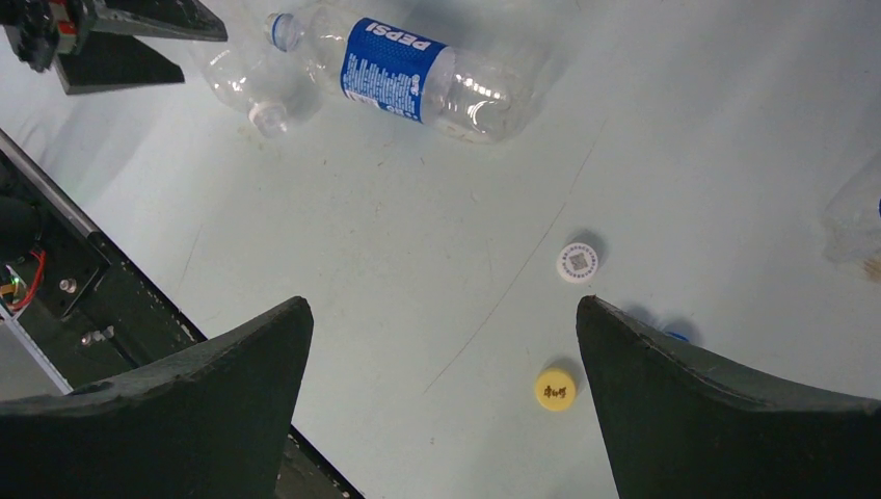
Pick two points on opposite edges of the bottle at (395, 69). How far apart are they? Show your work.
Physical size ≈ 5.9 cm
Edge pixels: (382, 108), (408, 32)
Apparent size = √((408 − 382)² + (108 − 32)²) = 80 px
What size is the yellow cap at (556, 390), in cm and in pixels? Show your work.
Physical size ≈ 3.0 cm
Edge pixels: (540, 374), (570, 404)
Apparent size = √((570 − 540)² + (404 − 374)²) = 42 px
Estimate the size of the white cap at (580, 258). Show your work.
Physical size ≈ 3.0 cm
Edge pixels: (565, 278), (590, 246)
Apparent size = √((590 − 565)² + (278 − 246)²) = 41 px
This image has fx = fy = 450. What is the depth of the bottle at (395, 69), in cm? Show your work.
Distance from the camera = focal length × physical size / apparent size = 450 × 5.9 / 80 = 33.2 cm
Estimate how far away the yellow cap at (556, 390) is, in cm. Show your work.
Distance from the camera = focal length × physical size / apparent size = 450 × 3.0 / 42 = 32.1 cm
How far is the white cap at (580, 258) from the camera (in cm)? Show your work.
Distance from the camera = focal length × physical size / apparent size = 450 × 3.0 / 41 = 32.9 cm
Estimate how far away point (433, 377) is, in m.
0.35
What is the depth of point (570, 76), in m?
0.36
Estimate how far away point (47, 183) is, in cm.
45.8
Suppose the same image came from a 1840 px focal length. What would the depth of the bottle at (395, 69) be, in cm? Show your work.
Distance from the camera = focal length × physical size / apparent size = 1840 × 5.9 / 80 = 135.7 cm
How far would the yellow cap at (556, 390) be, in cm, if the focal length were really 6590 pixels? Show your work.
Distance from the camera = focal length × physical size / apparent size = 6590 × 3.0 / 42 = 470.7 cm
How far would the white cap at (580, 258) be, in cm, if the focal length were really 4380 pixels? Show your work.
Distance from the camera = focal length × physical size / apparent size = 4380 × 3.0 / 41 = 320.5 cm
